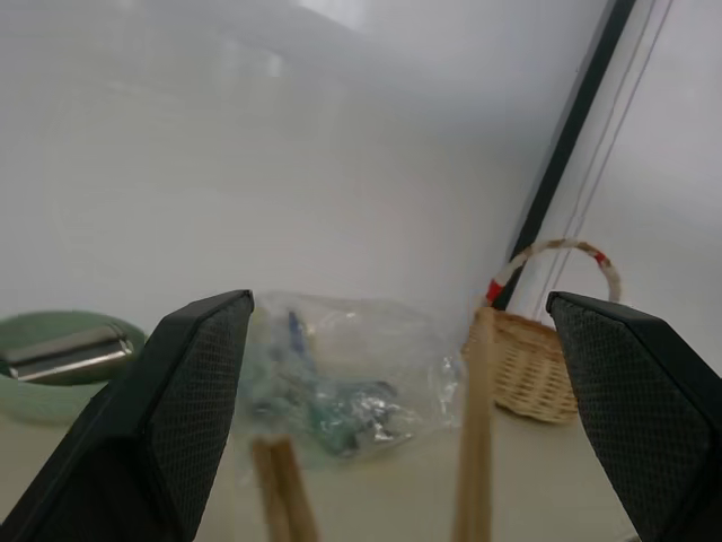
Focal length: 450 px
the spot at pixel 399,448 / the green bowl at 56,400 distance ... 12.6 inches
estimated depth of the spot at pixel 605,318 ... 3.3 inches
the green bowl at 56,400 vs the spot at pixel 262,326 closest ... the green bowl at 56,400
depth of the spot at pixel 590,77 ... 29.0 inches
spatial distance the spot at pixel 605,318 to the spot at pixel 590,77 ... 31.9 inches
